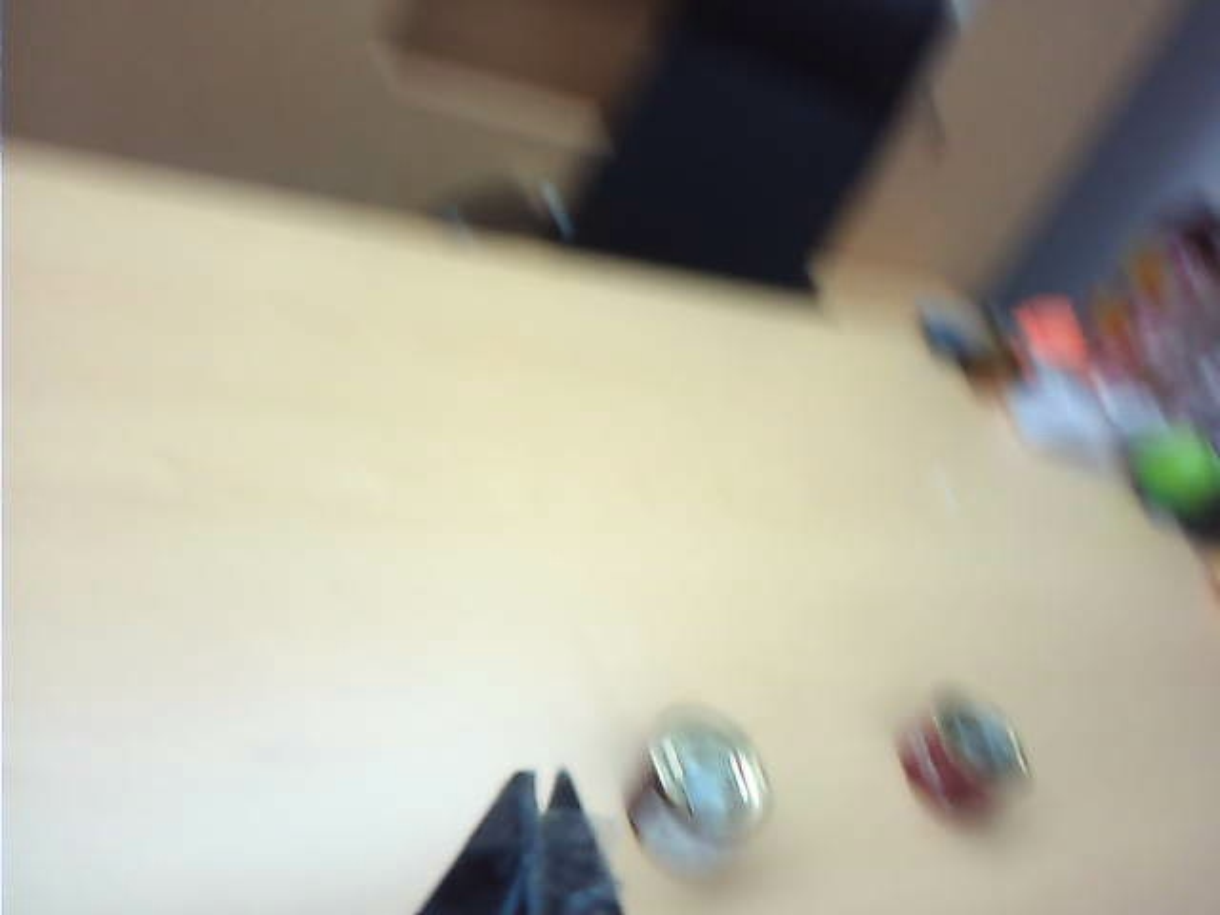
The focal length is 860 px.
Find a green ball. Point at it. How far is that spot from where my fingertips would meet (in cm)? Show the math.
Where the fingertips would meet: pixel (541, 806), depth ≈ 9.5 cm
Green ball: pixel (1175, 466), depth ≈ 94.3 cm
Ahead = object depth − fingertip depth = 94.3 − 9.5 = 84.8 cm
Right of the fingertips ≈ 60.4 cm
Down from the fingertips ≈ -3.1 cm
Distance = √(ahead² + right² + down²) = √(84.8² + 60.4² + (-3.1)²) = 104.2 cm
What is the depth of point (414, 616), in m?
0.435
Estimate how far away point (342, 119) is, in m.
1.335
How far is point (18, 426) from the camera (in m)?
0.441
